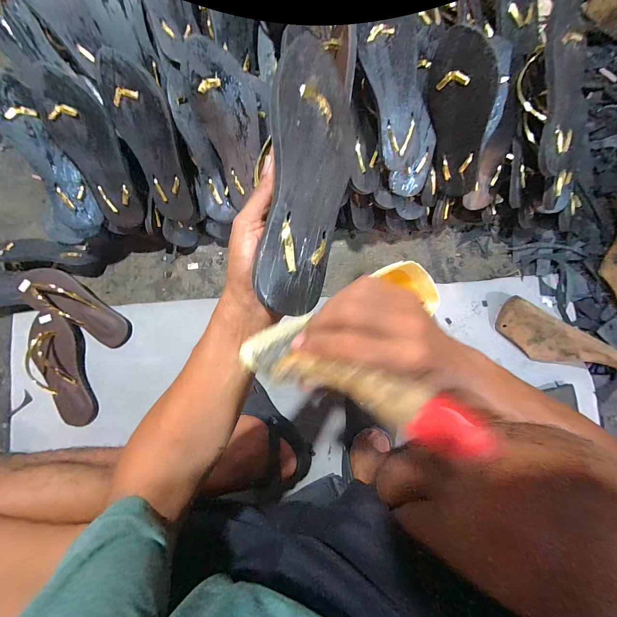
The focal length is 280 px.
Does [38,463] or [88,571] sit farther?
[38,463]

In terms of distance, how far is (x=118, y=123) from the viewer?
1.512ft

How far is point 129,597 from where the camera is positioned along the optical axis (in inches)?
7.42

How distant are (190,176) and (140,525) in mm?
508

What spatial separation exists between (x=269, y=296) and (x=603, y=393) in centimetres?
72.9

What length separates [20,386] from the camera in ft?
1.969

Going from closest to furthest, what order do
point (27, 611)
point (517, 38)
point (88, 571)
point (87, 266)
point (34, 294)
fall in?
point (27, 611) < point (88, 571) < point (517, 38) < point (34, 294) < point (87, 266)

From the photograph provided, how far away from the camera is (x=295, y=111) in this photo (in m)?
0.234

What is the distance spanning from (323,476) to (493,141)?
694 millimetres

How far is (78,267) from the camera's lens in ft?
2.029

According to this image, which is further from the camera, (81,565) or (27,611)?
(81,565)

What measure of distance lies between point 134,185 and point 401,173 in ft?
1.581

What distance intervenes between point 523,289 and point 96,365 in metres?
0.923

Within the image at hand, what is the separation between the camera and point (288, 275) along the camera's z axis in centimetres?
23.7

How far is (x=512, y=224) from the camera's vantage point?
1.940 feet

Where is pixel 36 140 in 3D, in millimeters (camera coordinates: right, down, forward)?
(-456, -282, 471)

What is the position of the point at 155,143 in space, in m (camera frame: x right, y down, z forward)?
(-0.262, -0.282, 0.481)

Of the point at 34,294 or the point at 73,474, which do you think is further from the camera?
the point at 34,294

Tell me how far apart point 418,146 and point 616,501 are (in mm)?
498

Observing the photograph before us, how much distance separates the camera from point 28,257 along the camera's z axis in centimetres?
63.5

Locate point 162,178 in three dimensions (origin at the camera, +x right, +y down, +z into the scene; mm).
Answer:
(-265, -235, 509)

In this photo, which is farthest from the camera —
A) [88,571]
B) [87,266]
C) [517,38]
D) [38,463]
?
[87,266]

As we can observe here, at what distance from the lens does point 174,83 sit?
46.6 cm
